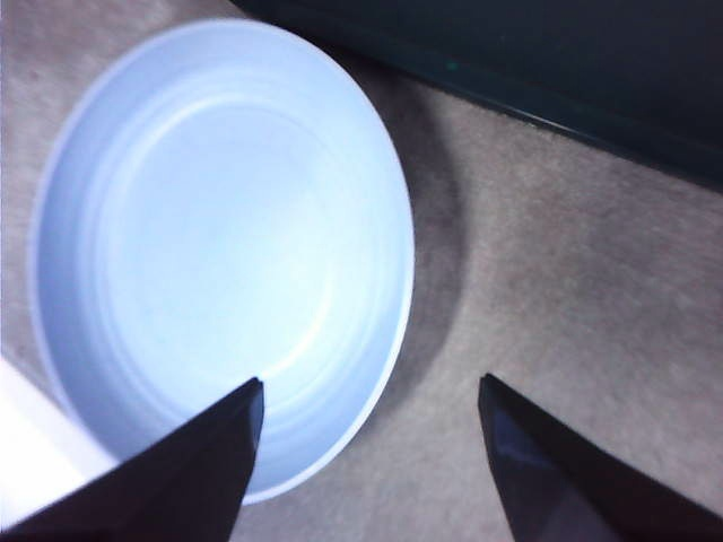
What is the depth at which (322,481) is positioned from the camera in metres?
0.221

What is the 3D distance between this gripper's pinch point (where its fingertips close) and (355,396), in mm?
81

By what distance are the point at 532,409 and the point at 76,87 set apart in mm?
304

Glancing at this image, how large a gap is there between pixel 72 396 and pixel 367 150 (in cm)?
17.5

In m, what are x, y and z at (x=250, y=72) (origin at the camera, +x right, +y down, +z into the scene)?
(-0.052, -0.086, 0.223)

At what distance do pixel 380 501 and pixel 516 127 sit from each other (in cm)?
15.8

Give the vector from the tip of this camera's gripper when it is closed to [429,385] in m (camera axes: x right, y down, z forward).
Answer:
(0.022, 0.016, 0.078)

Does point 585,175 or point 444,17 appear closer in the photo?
point 585,175

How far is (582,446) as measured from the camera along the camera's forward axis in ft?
0.283

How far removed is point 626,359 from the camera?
17.4cm

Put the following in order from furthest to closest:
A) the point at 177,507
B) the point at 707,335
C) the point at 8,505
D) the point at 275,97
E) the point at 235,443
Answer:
the point at 8,505, the point at 275,97, the point at 707,335, the point at 235,443, the point at 177,507

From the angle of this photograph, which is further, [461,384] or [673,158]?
[461,384]

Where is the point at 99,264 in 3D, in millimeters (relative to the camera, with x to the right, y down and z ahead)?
(-136, -2, 258)

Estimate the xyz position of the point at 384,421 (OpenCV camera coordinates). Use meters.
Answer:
(0.006, 0.063, 0.209)

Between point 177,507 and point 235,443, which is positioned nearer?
point 177,507

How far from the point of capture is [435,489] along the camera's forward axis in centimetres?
19.9

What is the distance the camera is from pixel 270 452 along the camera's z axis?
21.4 centimetres

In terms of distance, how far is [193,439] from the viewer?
89 millimetres

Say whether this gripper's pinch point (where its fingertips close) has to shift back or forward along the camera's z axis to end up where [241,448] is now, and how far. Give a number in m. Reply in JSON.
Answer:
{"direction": "back", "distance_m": 0.020}

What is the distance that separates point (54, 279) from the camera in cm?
24.9

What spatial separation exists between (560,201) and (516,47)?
6.0 cm

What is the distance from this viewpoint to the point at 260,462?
213 millimetres

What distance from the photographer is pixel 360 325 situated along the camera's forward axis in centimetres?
21.0

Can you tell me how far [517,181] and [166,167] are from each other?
0.168 meters

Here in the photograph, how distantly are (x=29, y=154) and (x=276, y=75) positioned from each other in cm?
18.5

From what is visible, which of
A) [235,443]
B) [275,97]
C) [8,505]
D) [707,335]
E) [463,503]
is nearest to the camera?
[235,443]

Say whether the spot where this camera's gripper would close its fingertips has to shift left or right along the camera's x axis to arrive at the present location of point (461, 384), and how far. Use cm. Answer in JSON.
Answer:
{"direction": "right", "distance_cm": 3.4}
